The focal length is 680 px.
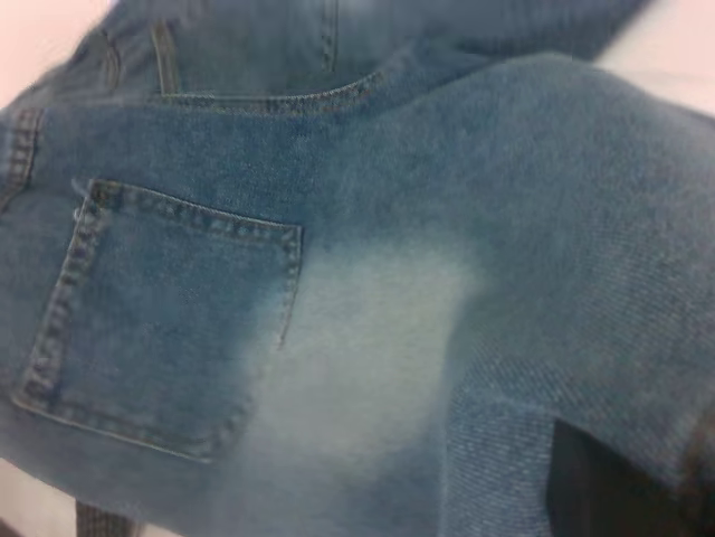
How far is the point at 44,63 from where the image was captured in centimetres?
58.8

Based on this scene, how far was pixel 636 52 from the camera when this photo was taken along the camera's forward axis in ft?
0.971

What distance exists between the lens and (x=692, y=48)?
0.932ft

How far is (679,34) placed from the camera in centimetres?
28.6

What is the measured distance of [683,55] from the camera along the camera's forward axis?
0.286m

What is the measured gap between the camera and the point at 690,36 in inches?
11.18
